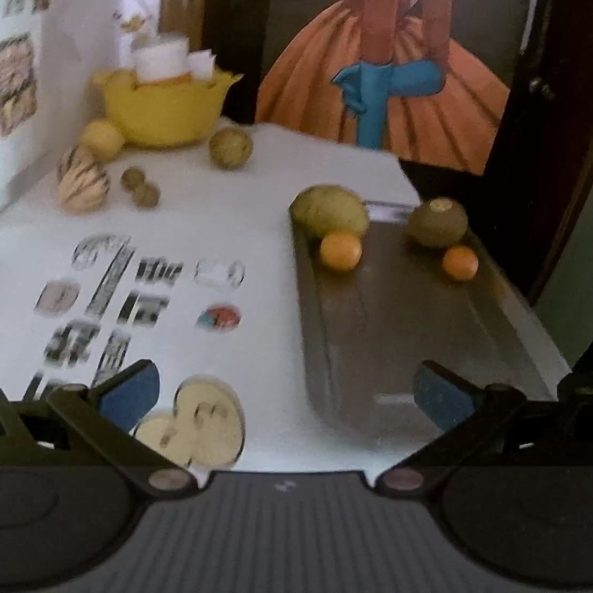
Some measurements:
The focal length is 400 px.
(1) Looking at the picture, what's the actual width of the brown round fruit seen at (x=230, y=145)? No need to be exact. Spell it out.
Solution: six centimetres
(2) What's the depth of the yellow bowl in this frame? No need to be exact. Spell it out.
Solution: forty-seven centimetres
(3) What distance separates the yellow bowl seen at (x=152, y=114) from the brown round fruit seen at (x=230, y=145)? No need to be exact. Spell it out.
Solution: eleven centimetres
